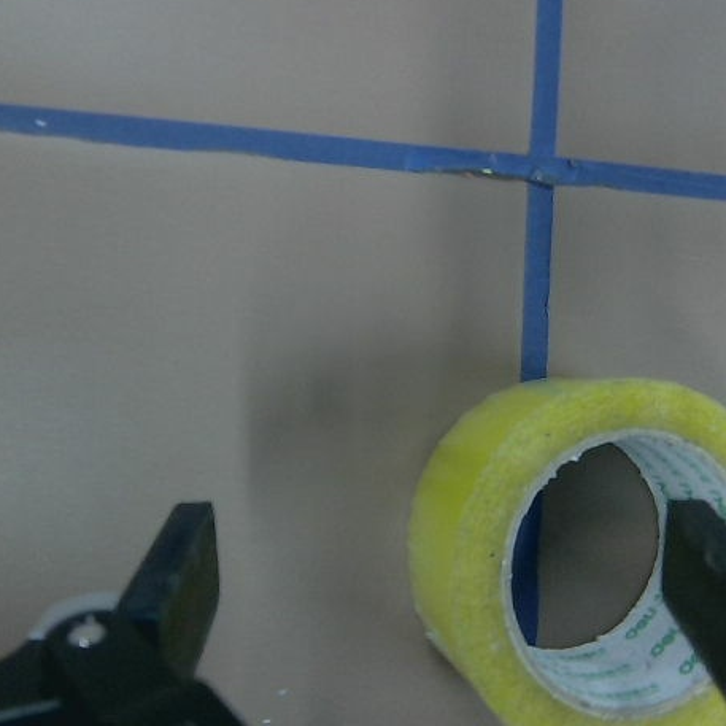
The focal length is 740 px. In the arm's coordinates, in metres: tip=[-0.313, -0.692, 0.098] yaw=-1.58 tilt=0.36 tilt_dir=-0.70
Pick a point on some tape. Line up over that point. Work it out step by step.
Tape: at (637, 674)
Going straight down, the gripper lands at: (362, 478)
Error right in the picture: about 0.082 m
Error up in the picture: about -0.060 m
Picture right, in the arm's axes = (cos(yaw), sin(yaw)) = (cos(-1.58), sin(-1.58)) = (-0.009, -1.000)
Picture up, in the arm's axes = (-sin(yaw), cos(yaw)) = (1.000, -0.009)
Move = error right * picture right + error up * picture up = 0.082 * (-0.009, -1.000) + (-0.060) * (1.000, -0.009) = (-0.061, -0.081) m
Target = tip + move = (-0.313, -0.692) + (-0.061, -0.081) = (-0.374, -0.773) m
Length of the move = sqrt((-0.061)^2 + (-0.081)^2) = 0.101 m
Lined up before moving (within 0.02 m)? 0.101 >= 0.02, so no
